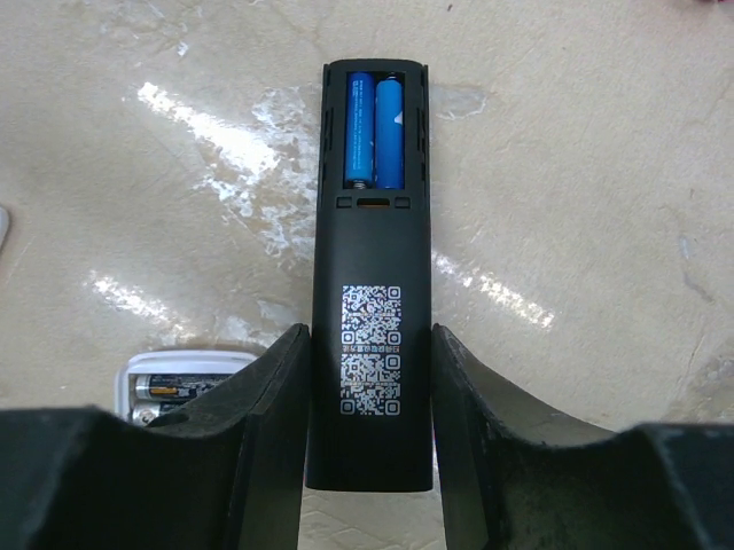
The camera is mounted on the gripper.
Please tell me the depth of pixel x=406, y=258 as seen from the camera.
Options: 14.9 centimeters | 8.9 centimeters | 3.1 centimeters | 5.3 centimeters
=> 14.9 centimeters
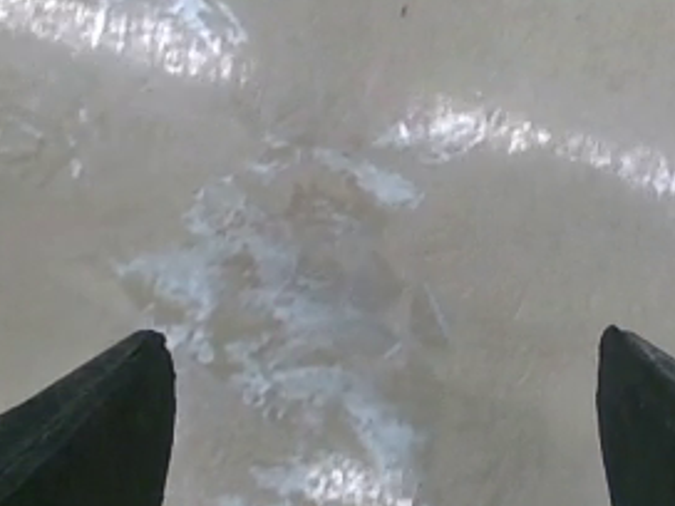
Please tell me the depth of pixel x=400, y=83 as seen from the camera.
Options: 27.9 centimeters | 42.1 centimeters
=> 27.9 centimeters
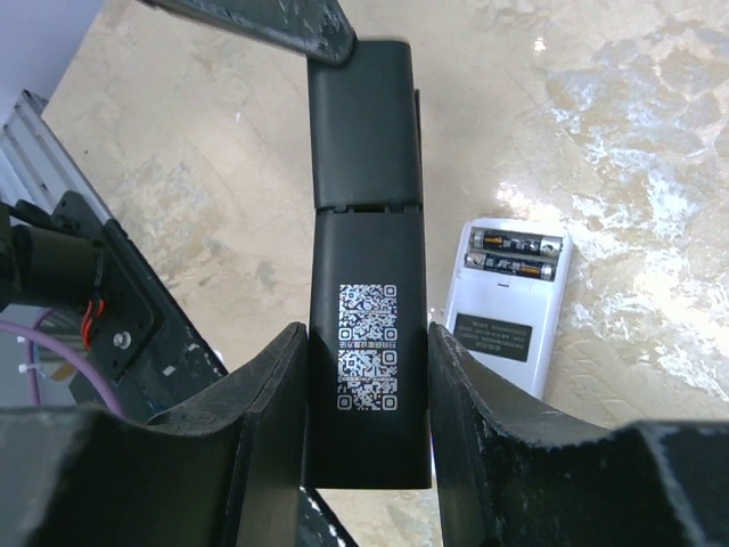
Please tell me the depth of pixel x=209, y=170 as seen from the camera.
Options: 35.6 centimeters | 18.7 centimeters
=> 35.6 centimeters
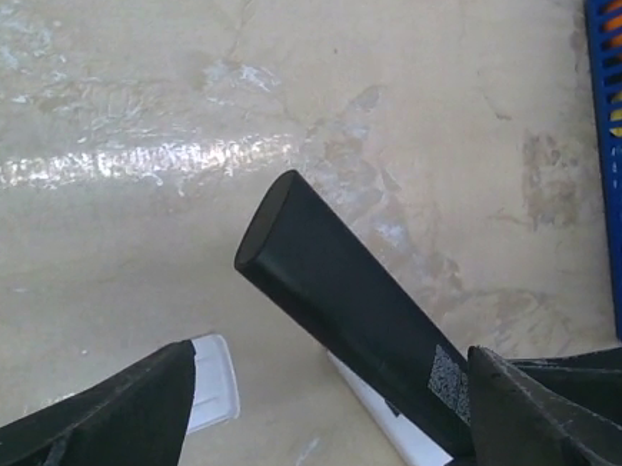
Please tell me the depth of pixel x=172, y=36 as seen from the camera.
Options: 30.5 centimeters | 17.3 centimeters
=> 30.5 centimeters
